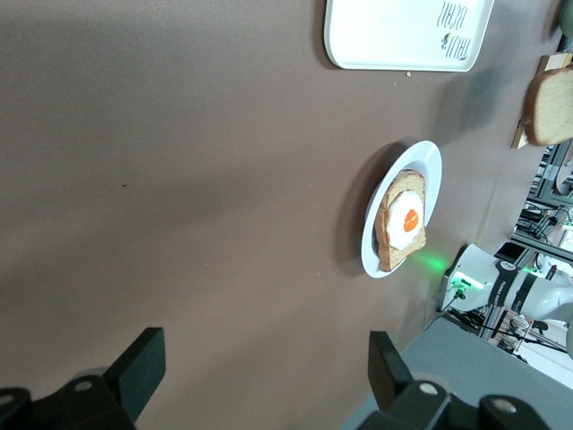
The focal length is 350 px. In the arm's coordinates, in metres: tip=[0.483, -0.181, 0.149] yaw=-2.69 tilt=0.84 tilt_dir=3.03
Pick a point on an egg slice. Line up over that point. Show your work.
Egg slice: pixel (405, 223)
Where the gripper would land: (135, 232)
Gap right in the image ≈ 0.363 m
Gap up in the image ≈ -0.122 m, after correcting for the viewing angle (in raw pixels, the point is above the landing spot)
Image right, in the arm's axes = (cos(yaw), sin(yaw)) = (cos(-2.69), sin(-2.69)) = (-0.900, -0.436)
Image up, in the arm's axes = (-sin(yaw), cos(yaw)) = (0.436, -0.900)
Move = gap right × image right + gap up × image up = 0.363 × (-0.900, -0.436) + (-0.122) × (0.436, -0.900) = (-0.380, -0.048) m
Target = tip + move = (0.483, -0.181) + (-0.380, -0.048) = (0.103, -0.229) m
Length of the move = √((-0.380)² + (-0.048)²) = 0.383 m
Already lined up (within 0.02 m)? 0.383 ≥ 0.02, so no
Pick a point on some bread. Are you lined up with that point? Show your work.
Bread: pixel (408, 179)
Where the gripper would land: (135, 232)
Gap right in the image ≈ 0.389 m
Gap up in the image ≈ -0.064 m, after correcting for the viewing angle (in raw pixels, the point is above the landing spot)
Image right, in the arm's axes = (cos(yaw), sin(yaw)) = (cos(-2.69), sin(-2.69)) = (-0.900, -0.436)
Image up, in the arm's axes = (-sin(yaw), cos(yaw)) = (0.436, -0.900)
Move = gap right × image right + gap up × image up = 0.389 × (-0.900, -0.436) + (-0.064) × (0.436, -0.900) = (-0.378, -0.112) m
Target = tip + move = (0.483, -0.181) + (-0.378, -0.112) = (0.105, -0.293) m
Length of the move = √((-0.378)² + (-0.112)²) = 0.394 m
Lined up (within 0.02 m)? 0.394 ≥ 0.02, so no
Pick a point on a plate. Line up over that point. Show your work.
Plate: pixel (423, 157)
Where the gripper would land: (135, 232)
Gap right in the image ≈ 0.416 m
Gap up in the image ≈ -0.035 m, after correcting for the viewing angle (in raw pixels, the point is above the landing spot)
Image right, in the arm's axes = (cos(yaw), sin(yaw)) = (cos(-2.69), sin(-2.69)) = (-0.900, -0.436)
Image up, in the arm's axes = (-sin(yaw), cos(yaw)) = (0.436, -0.900)
Move = gap right × image right + gap up × image up = 0.416 × (-0.900, -0.436) + (-0.035) × (0.436, -0.900) = (-0.390, -0.150) m
Target = tip + move = (0.483, -0.181) + (-0.390, -0.150) = (0.093, -0.331) m
Length of the move = √((-0.390)² + (-0.150)²) = 0.418 m
Already lined up (within 0.02 m)? 0.418 ≥ 0.02, so no
